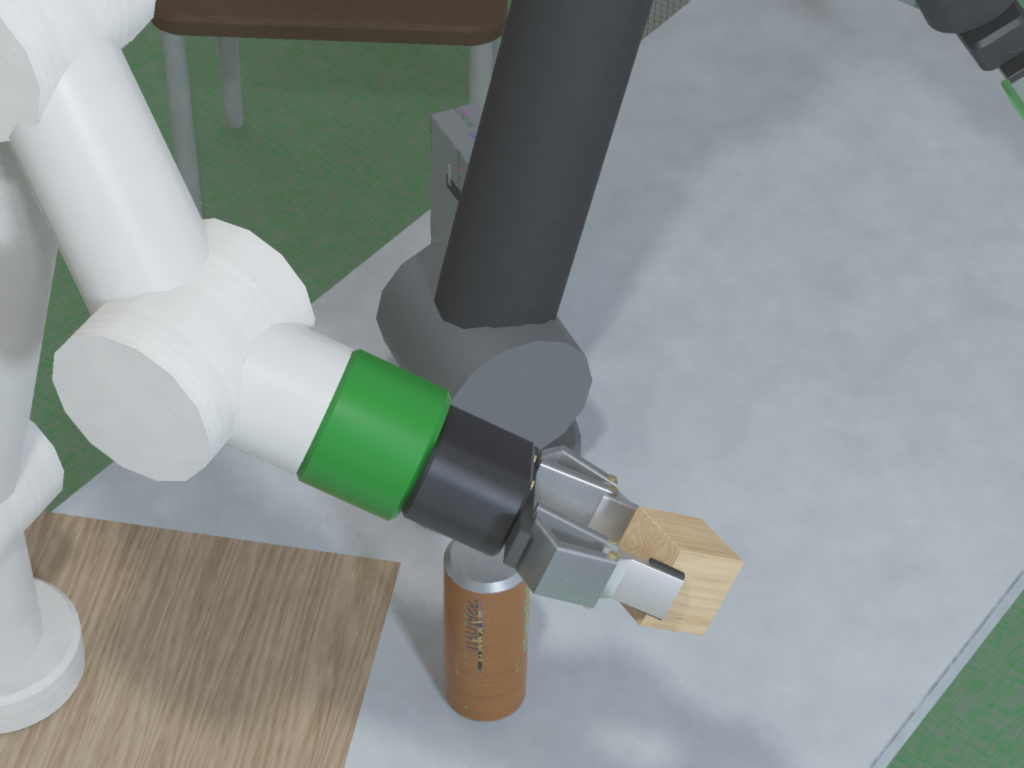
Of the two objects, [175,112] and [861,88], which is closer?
[861,88]

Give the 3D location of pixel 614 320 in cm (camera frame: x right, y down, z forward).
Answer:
(7.8, -4.9, 165.7)

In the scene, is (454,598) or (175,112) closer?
(454,598)

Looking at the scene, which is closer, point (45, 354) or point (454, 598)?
point (454, 598)

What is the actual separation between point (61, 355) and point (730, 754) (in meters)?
0.576

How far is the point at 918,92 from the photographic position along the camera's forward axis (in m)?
1.877

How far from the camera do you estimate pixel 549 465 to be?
3.416 ft

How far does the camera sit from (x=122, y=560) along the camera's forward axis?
1.472 m

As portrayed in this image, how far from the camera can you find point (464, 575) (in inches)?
50.87

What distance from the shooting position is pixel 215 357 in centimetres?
96.1

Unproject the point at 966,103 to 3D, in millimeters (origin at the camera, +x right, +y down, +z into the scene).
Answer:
(392, -242, 1867)

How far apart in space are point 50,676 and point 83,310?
5.316 feet

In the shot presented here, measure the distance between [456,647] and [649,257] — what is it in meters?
0.481

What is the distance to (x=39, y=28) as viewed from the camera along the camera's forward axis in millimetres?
945

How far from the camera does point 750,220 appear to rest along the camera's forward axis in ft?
5.732

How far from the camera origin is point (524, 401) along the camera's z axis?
1.422 m

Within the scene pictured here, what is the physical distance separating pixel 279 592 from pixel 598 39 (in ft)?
1.445
